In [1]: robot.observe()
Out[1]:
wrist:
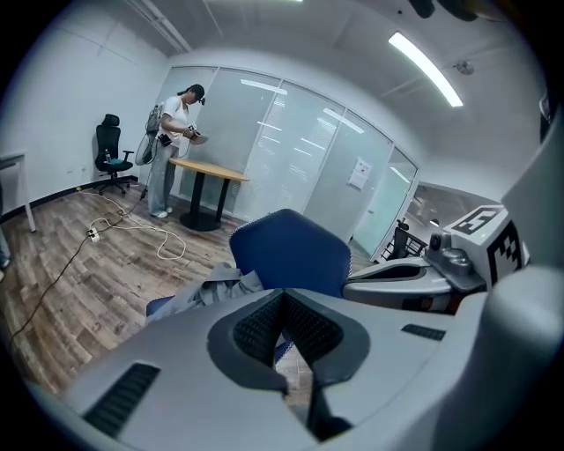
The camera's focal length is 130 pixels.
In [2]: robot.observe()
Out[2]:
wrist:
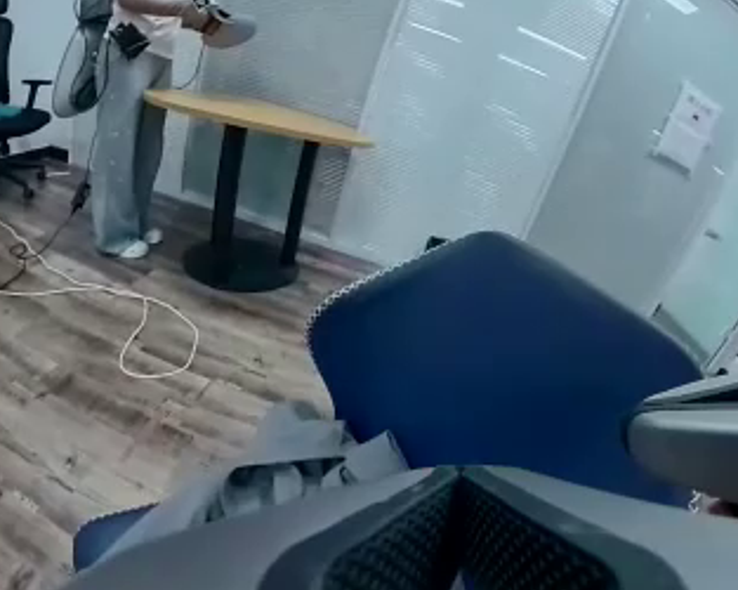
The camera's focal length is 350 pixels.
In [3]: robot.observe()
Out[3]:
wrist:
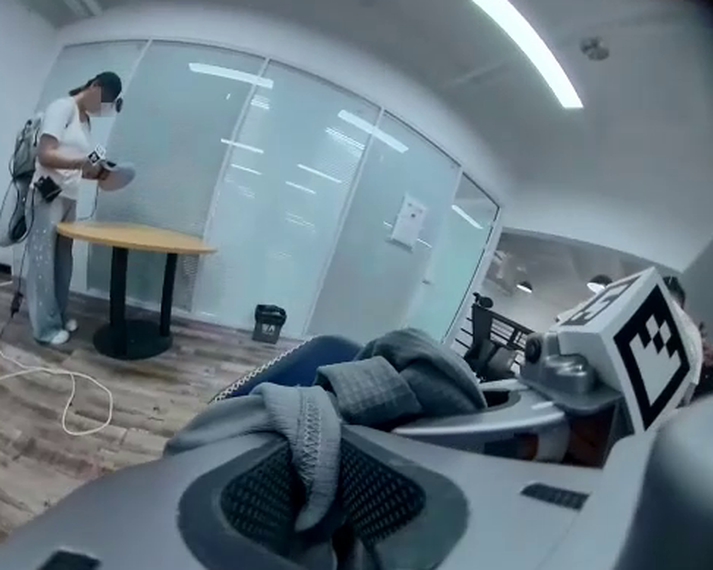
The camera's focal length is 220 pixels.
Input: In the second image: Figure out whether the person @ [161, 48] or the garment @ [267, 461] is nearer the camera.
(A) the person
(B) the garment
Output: (B) the garment
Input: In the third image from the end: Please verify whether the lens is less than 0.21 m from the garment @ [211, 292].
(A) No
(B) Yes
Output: (A) No
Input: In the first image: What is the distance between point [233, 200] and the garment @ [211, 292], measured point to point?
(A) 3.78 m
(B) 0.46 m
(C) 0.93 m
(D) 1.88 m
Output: (D) 1.88 m
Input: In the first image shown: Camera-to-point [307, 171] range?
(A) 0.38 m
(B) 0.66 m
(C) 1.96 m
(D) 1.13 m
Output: (C) 1.96 m
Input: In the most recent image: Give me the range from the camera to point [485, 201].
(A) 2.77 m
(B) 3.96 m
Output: (A) 2.77 m
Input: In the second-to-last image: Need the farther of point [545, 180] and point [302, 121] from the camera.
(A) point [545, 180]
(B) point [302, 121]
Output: (A) point [545, 180]
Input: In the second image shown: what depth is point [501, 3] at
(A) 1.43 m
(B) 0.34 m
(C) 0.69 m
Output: (A) 1.43 m
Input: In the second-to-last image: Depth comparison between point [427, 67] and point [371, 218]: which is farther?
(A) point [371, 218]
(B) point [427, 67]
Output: (A) point [371, 218]
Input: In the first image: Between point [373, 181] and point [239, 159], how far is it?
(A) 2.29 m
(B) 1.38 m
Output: (A) 2.29 m
